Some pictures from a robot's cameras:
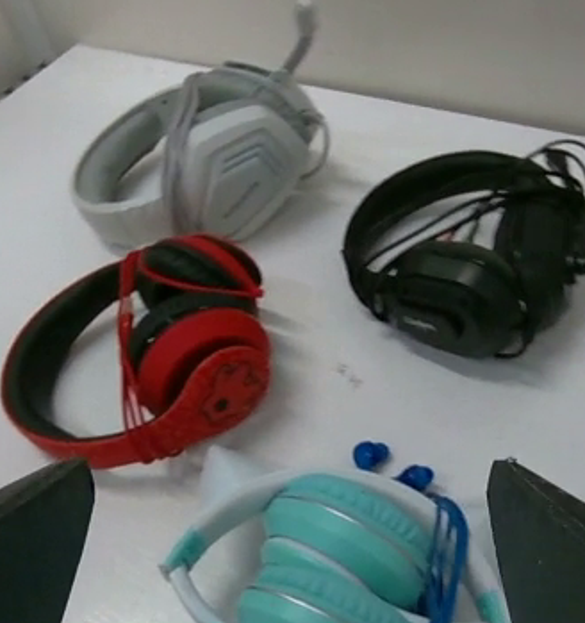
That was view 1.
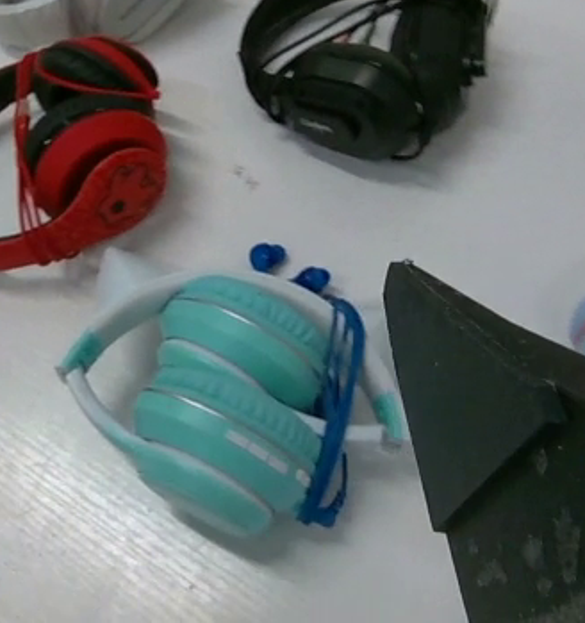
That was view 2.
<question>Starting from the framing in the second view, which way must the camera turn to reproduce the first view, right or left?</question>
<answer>Left.</answer>
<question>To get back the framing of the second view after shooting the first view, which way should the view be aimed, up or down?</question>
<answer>Down.</answer>
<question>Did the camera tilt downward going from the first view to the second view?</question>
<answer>Yes.</answer>
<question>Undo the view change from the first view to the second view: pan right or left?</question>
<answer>Left.</answer>
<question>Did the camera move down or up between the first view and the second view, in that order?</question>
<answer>Down.</answer>
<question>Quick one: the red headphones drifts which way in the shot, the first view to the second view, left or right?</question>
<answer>Left.</answer>
